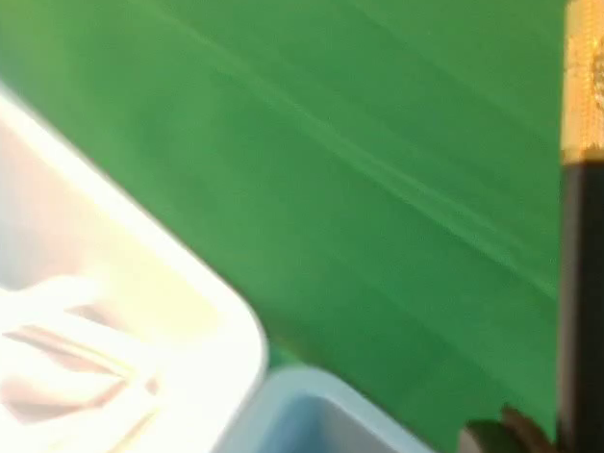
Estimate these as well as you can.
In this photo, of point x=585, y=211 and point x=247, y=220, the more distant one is point x=247, y=220.
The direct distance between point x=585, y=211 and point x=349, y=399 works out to 29.8 centimeters.
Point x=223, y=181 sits 38.3 centimeters from the camera.
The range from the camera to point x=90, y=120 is 39.0 centimeters.
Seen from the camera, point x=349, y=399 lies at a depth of 38.4 centimeters.
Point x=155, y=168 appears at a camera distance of 39.0 centimeters.
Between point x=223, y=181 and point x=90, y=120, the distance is 6.7 centimeters.
